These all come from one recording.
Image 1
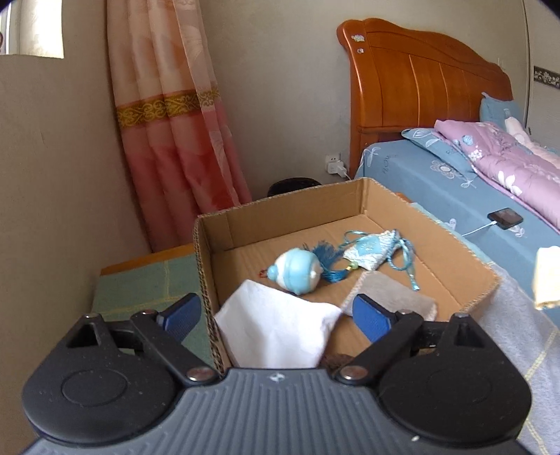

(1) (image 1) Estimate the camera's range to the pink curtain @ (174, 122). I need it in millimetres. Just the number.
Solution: 613
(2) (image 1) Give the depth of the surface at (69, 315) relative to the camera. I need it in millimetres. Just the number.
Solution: 238
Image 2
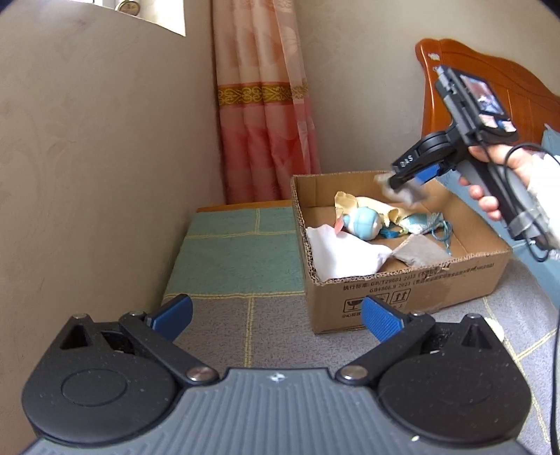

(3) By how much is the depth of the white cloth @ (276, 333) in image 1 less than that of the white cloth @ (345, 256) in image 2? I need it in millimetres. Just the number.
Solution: 89
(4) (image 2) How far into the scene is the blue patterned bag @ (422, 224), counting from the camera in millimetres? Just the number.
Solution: 347
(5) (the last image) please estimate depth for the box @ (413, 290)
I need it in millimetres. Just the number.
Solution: 227
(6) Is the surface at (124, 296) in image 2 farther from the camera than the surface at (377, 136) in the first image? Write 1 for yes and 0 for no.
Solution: 0
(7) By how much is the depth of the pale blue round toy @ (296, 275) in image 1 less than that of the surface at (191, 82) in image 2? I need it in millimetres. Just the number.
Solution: 238
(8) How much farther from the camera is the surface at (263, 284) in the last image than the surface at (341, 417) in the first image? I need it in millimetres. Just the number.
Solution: 279
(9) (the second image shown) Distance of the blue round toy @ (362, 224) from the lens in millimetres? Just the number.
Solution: 333
